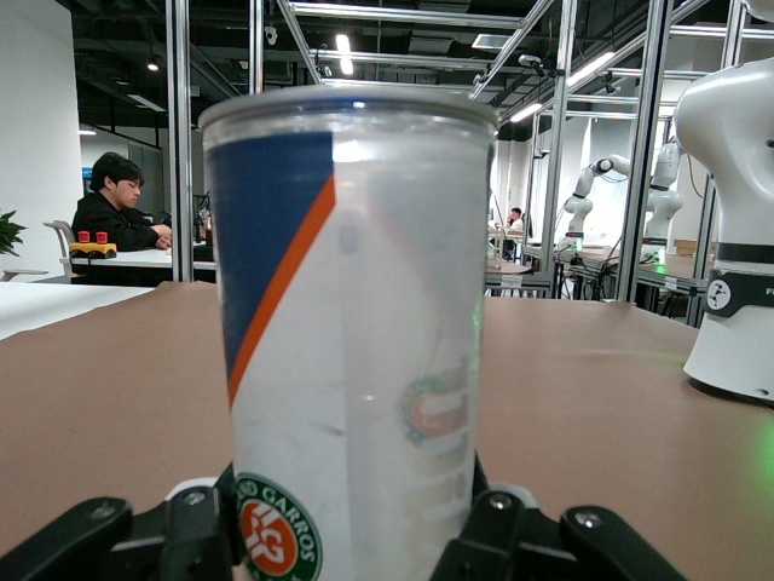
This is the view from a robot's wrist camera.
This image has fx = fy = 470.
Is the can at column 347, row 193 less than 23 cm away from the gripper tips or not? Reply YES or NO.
YES

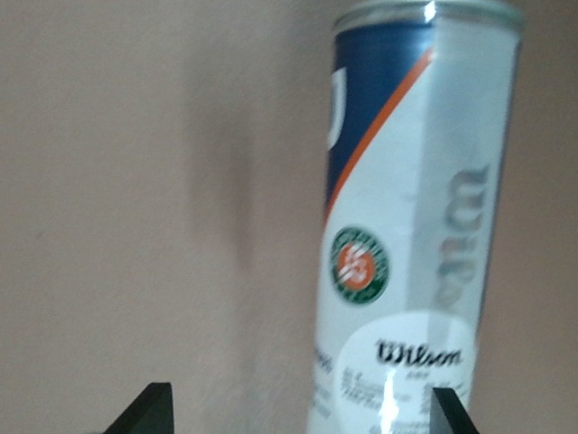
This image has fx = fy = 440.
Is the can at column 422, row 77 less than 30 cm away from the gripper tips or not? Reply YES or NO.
YES

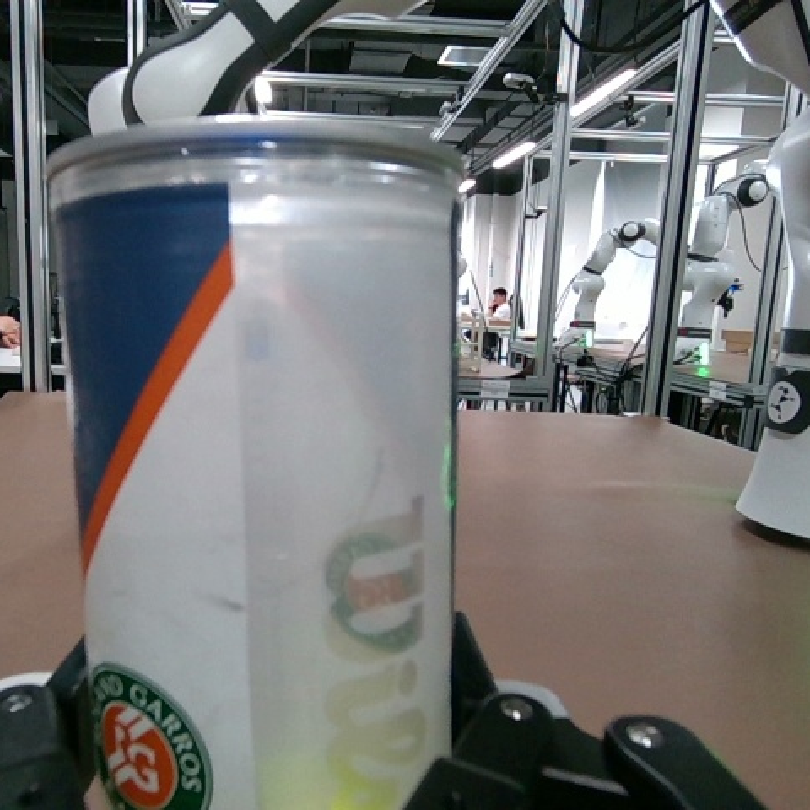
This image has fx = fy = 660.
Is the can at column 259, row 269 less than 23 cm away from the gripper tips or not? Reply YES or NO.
YES

